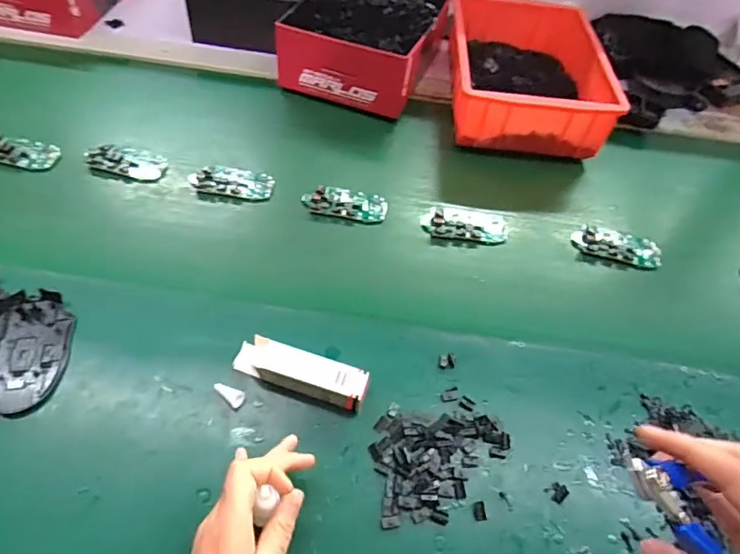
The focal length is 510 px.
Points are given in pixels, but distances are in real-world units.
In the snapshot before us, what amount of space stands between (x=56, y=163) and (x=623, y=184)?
1.074 meters

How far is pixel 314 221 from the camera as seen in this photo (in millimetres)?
588

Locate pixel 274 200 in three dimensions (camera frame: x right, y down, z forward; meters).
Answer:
(-0.114, -0.091, 0.603)

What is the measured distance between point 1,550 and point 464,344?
411 mm

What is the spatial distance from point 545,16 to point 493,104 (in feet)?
0.902

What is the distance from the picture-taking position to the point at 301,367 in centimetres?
44.1

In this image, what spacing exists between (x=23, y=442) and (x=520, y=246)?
0.525 m

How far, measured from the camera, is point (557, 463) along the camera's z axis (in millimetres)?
441

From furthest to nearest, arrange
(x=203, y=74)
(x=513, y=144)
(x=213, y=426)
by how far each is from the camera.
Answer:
(x=203, y=74) → (x=513, y=144) → (x=213, y=426)

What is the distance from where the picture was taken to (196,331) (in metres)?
0.482

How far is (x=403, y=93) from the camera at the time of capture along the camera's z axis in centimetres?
68.5

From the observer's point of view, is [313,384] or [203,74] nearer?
[313,384]

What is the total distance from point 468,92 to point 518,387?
36.2 cm

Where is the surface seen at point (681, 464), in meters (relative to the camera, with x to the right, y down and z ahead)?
(0.163, 0.098, 0.270)

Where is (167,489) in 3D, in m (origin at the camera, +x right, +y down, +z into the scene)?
(-0.160, 0.168, 0.394)

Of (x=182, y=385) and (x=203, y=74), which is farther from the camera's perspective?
(x=203, y=74)

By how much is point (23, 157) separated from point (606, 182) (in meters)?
1.114

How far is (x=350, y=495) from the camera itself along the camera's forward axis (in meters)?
0.408

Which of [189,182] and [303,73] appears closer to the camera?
[189,182]

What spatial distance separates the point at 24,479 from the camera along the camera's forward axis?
39.0 cm

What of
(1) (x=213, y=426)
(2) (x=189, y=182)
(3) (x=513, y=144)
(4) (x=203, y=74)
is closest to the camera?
(1) (x=213, y=426)

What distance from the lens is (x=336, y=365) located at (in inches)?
17.40

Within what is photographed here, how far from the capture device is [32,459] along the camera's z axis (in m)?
0.399
